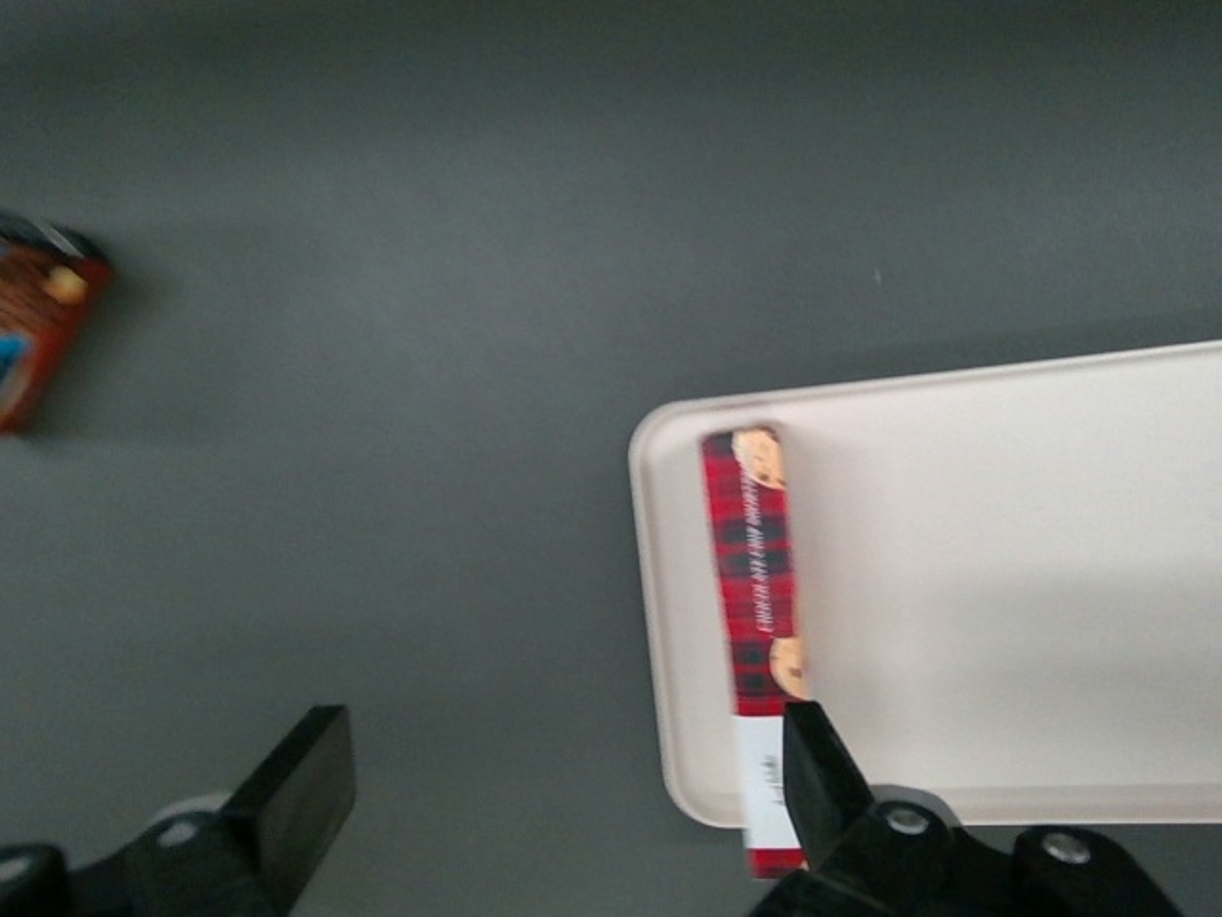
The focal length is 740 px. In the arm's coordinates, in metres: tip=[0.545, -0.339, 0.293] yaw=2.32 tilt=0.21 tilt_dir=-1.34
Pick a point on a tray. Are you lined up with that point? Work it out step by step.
Tray: pixel (993, 574)
Going straight down, the gripper lands at: (679, 527)
Error right in the picture ≈ 0.176 m
Error up in the picture ≈ -0.024 m
Picture right, in the arm's axes = (cos(yaw), sin(yaw)) = (cos(2.32), sin(2.32)) = (-0.681, 0.732)
Picture up, in the arm's axes = (-sin(yaw), cos(yaw)) = (-0.732, -0.681)
Move = error right · picture right + error up · picture up = 0.176 · (-0.681, 0.732) + (-0.024) · (-0.732, -0.681) = (-0.102, 0.145) m
Goal = tip + move = (0.545, -0.339) + (-0.102, 0.145) = (0.443, -0.194) m
Length of the move = √((-0.102)² + 0.145²) = 0.177 m
Lined up (within 0.02 m)? 0.177 ≥ 0.02, so no
